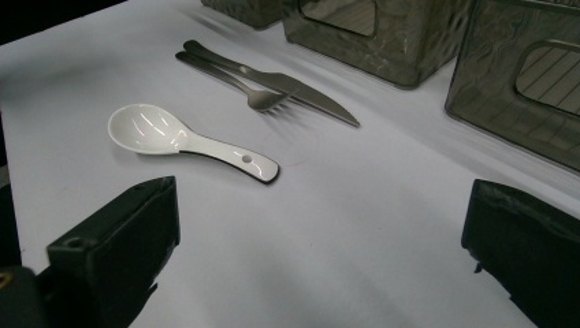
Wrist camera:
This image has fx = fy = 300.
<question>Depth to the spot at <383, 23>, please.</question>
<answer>20.0 cm</answer>
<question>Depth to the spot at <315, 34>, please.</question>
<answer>26.1 cm</answer>
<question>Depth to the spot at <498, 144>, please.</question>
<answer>17.2 cm</answer>
